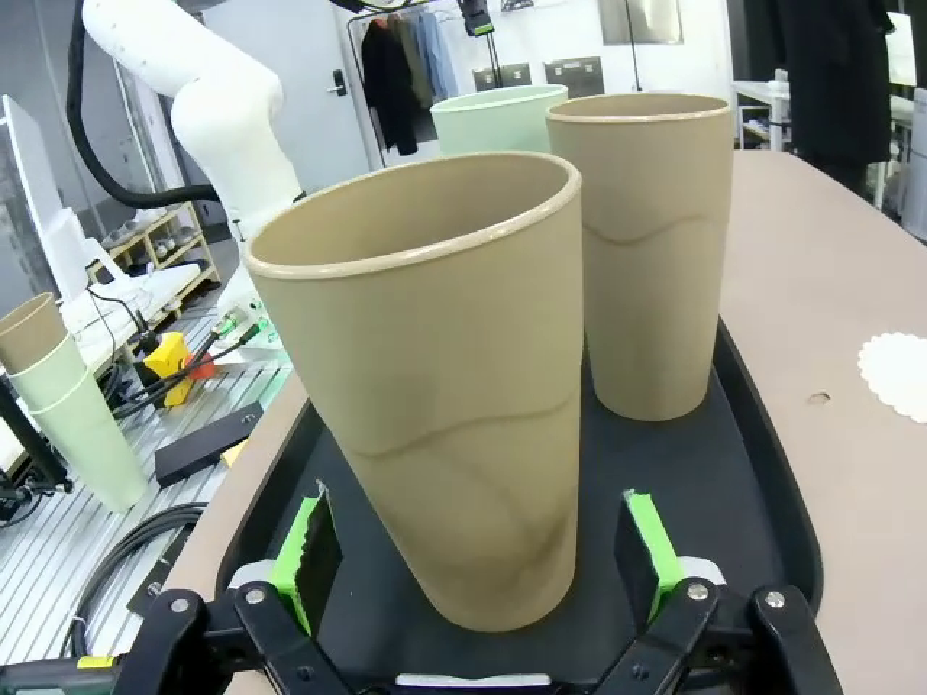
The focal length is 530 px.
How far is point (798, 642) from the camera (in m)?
0.073
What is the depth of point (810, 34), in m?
1.301
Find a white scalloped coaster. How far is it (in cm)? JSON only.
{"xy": [892, 358], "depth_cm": 26.1}
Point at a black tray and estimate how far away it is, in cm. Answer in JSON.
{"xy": [716, 471], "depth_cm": 22.6}
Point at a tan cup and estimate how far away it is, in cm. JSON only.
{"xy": [420, 285], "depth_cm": 9.4}
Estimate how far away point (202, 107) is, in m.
0.495
